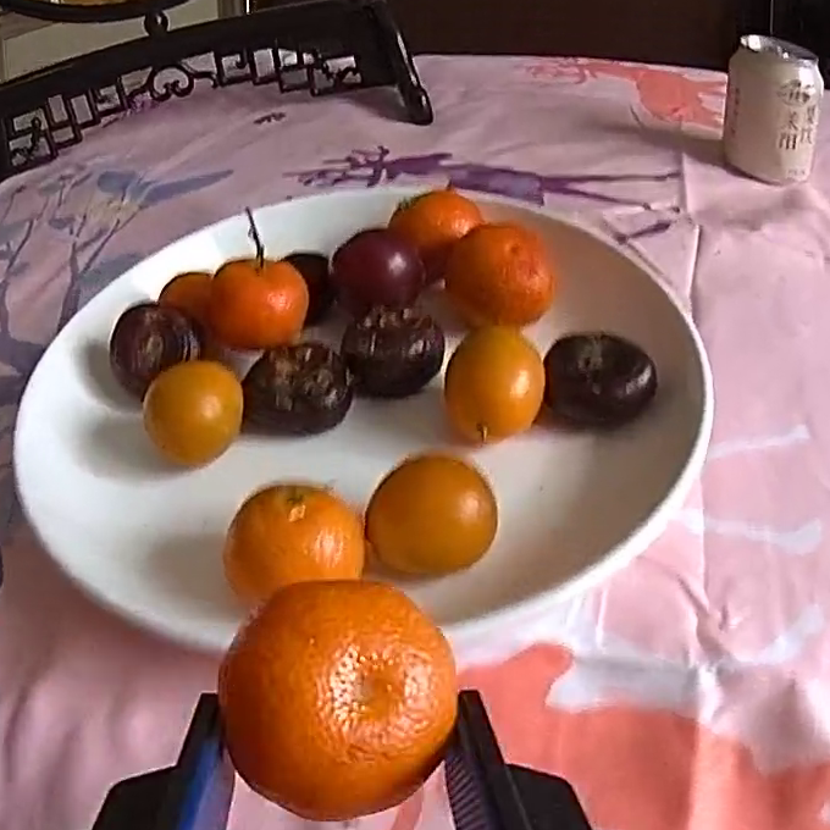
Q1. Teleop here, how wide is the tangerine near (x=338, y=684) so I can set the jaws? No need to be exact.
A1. About 36 mm.

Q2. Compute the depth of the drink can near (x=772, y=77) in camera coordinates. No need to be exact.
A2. About 342 mm.

